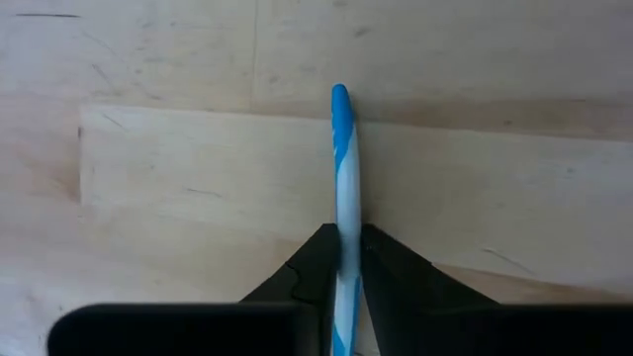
Q1. Please state the horizontal and vertical adjustment that aligns the gripper's axis with the thin blue-and-white toothbrush at (344, 188). Give it in meters. No need to be exact.
A1. Left by 0.00 m / up by 0.02 m

Q2. How far from the camera would you say the thin blue-and-white toothbrush at (344, 188) is (meters)? No need to be exact.
A2. 0.10 m

